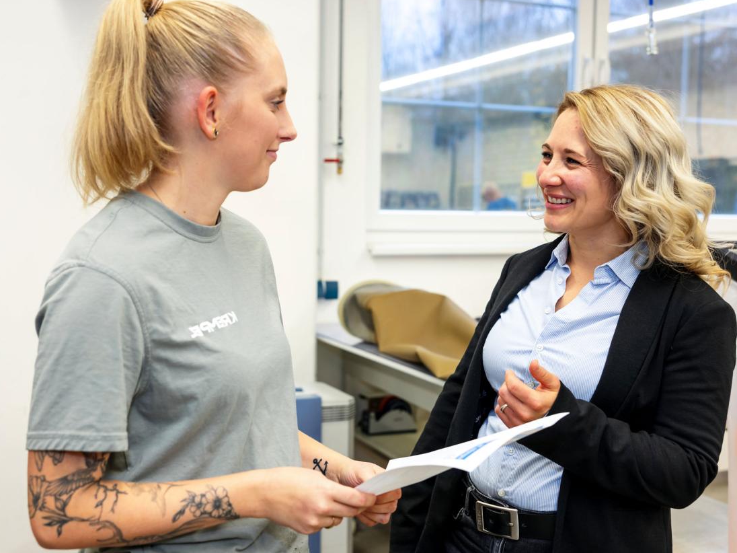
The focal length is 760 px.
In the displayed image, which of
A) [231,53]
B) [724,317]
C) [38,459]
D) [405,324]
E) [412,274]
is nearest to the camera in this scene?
[38,459]

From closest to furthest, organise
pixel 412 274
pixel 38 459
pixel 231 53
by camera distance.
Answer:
pixel 38 459, pixel 231 53, pixel 412 274

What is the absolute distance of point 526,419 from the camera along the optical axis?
1098mm

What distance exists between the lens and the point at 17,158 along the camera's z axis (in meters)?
2.50

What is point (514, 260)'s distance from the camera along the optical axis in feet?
4.95

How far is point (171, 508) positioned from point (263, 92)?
0.52 m

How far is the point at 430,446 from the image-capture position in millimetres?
1456

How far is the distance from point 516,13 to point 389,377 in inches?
70.4

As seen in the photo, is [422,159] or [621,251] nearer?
[621,251]

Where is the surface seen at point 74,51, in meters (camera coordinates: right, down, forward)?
(-0.97, -0.74, 2.54)

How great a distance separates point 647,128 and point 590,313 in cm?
33

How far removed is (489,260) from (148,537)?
2.55m

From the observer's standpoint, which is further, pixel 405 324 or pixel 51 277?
pixel 405 324

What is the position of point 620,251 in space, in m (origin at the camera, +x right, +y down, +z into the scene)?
(0.44, -0.04, 1.33)

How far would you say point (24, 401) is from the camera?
8.33ft

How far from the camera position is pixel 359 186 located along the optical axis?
3.00 m

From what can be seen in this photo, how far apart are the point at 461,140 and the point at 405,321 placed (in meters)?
1.16

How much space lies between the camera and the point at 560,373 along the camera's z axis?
1.23 metres

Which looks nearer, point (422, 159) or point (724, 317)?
point (724, 317)

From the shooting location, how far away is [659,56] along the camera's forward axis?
11.8ft

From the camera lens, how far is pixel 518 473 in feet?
4.10

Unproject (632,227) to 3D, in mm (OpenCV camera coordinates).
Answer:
(433, -81, 1250)

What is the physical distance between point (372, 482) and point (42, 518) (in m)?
0.36
